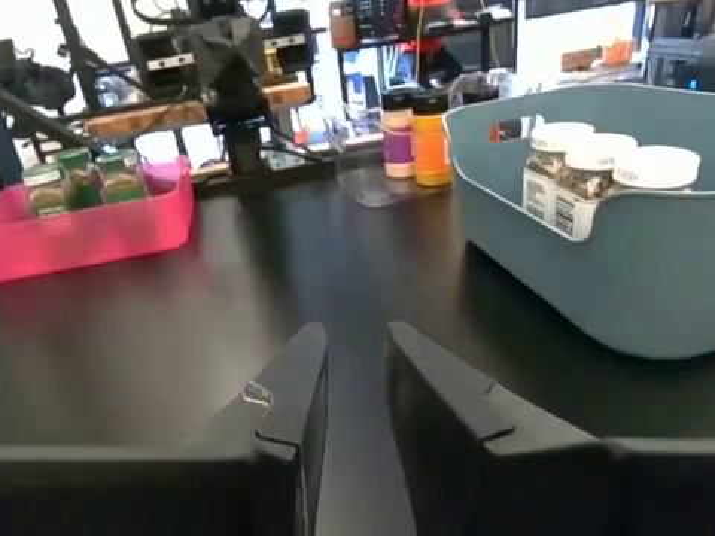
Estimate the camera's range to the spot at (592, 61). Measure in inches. 183.0 in
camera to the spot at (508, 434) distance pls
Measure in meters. 0.062 m
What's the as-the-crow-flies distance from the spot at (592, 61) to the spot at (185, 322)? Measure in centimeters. 522.1 cm
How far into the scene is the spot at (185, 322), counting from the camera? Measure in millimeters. 399 mm
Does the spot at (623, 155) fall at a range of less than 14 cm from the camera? No
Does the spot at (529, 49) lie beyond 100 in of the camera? Yes
